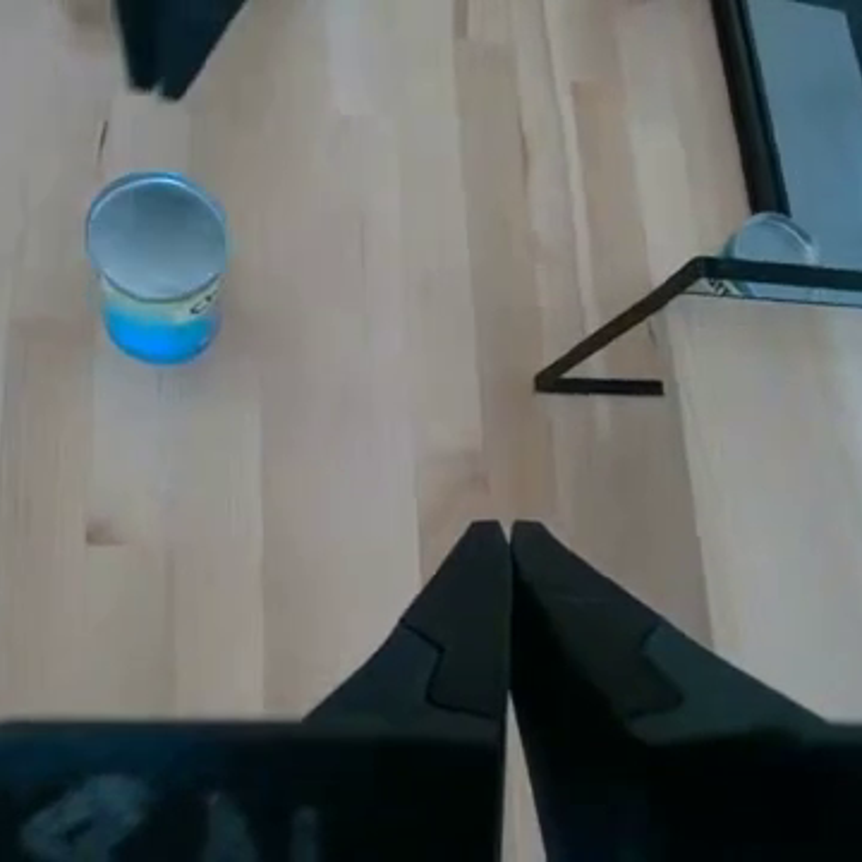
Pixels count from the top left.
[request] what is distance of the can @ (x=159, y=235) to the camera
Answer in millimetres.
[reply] 383
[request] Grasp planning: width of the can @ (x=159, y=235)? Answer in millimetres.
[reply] 60
